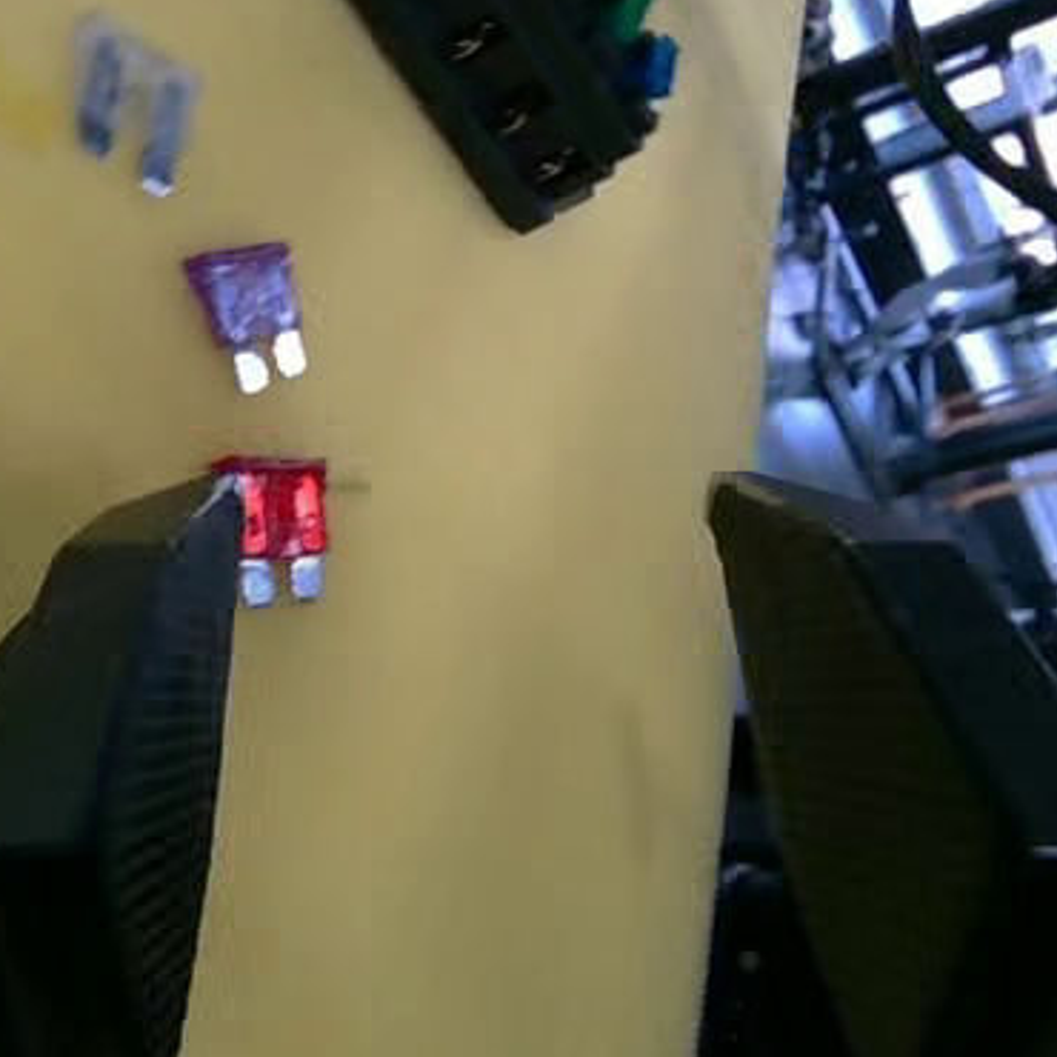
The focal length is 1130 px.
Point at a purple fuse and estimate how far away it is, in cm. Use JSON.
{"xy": [241, 284], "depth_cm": 14.6}
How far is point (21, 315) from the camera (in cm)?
11.9
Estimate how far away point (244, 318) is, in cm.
14.6
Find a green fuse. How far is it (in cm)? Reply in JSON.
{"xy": [629, 18], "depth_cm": 20.6}
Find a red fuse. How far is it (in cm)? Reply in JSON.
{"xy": [287, 489], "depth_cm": 14.1}
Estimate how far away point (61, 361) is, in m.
0.122
